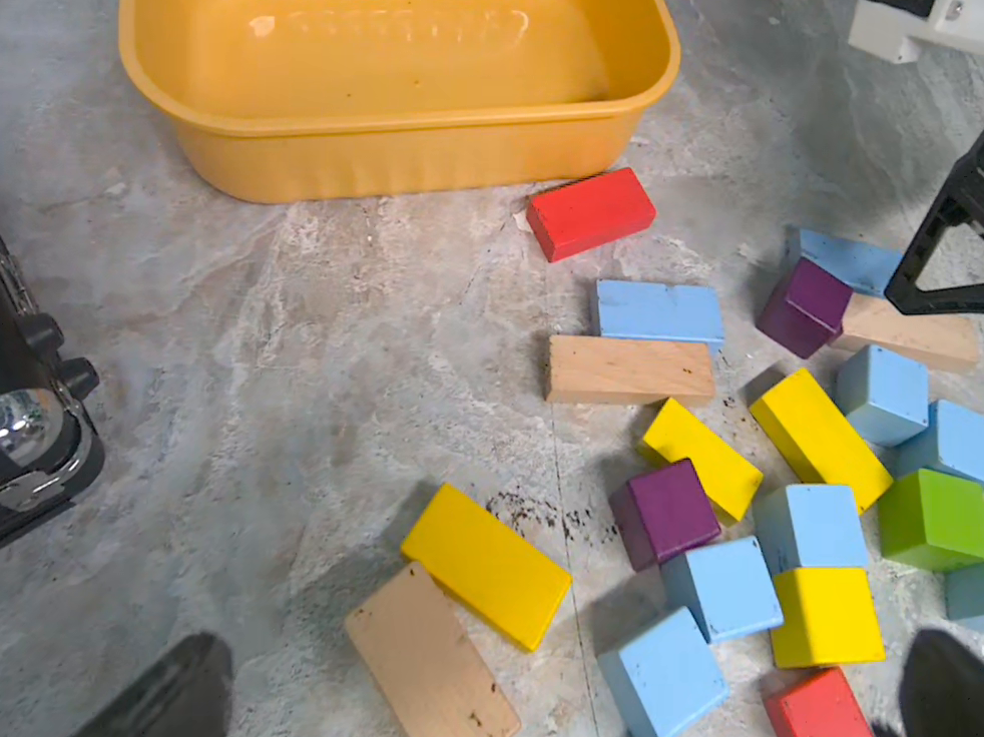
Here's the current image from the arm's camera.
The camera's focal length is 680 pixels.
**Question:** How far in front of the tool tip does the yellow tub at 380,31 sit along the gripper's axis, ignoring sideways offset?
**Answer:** 13.2 inches

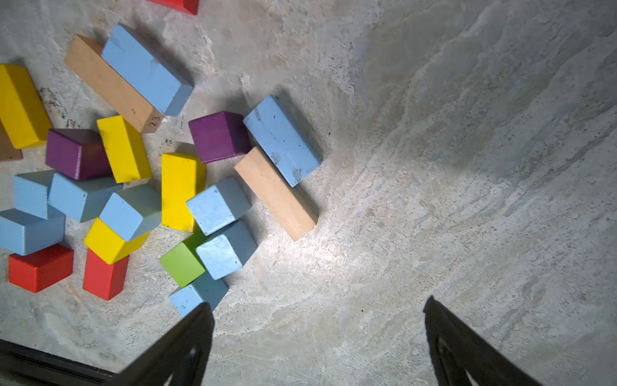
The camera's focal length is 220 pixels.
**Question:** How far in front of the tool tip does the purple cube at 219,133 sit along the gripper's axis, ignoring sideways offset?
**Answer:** 3.5 inches

